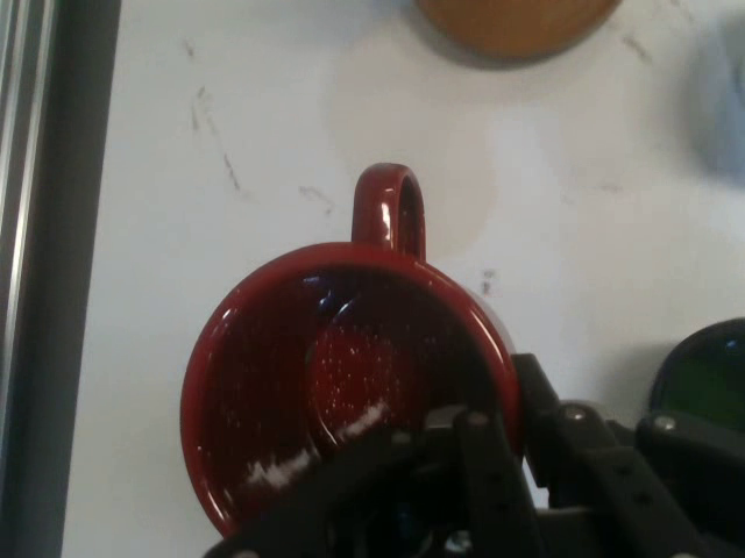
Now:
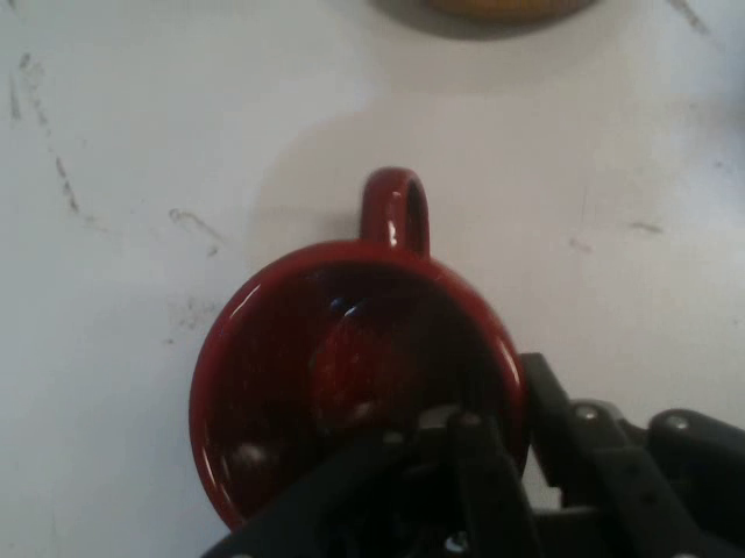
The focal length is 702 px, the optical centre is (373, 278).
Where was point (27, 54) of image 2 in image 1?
[202, 87]
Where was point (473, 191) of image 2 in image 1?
[497, 168]
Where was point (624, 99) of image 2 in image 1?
[595, 106]
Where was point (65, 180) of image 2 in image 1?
[230, 169]
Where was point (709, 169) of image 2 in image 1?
[650, 150]
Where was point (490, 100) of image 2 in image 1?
[508, 109]
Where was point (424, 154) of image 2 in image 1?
[465, 145]
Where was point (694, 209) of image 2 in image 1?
[640, 176]
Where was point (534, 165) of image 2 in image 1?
[537, 151]
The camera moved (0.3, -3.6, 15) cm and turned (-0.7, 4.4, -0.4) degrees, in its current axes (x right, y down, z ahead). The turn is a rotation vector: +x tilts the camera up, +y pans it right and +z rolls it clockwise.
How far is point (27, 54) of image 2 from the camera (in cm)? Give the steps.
Match in image 1: (202, 87)
Lens distortion: small
With the camera's turn undone = (202, 87) rotated by (0.7, -4.4, 0.4) degrees = (144, 72)
Shift in x = 144 − 27 = 117 px
Pixels from centre = 144 − 373 = -229 px
Depth = (focal length × move right − pixels from centre × move ahead) ÷ shift = (702 × 0.3 − (-229) × 15) ÷ 117 = (210.6 − (-3435)) ÷ 117 = 3645.6 ÷ 117 = 31.2 cm
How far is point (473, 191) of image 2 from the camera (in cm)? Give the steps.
Match in image 1: (497, 168)
Lens distortion: small
With the camera's turn undone = (497, 168) rotated by (0.7, -4.4, 0.4) degrees = (443, 161)
Shift in x = 443 − 473 = -30 px
Pixels from centre = 443 − 373 = 70 px
Depth = (focal length × move right − pixels from centre × move ahead) ÷ shift = (702 × 0.3 − 70 × 15) ÷ (-30) = (210.6 − 1050) ÷ (-30) = -839.4 ÷ (-30) = 28.0 cm
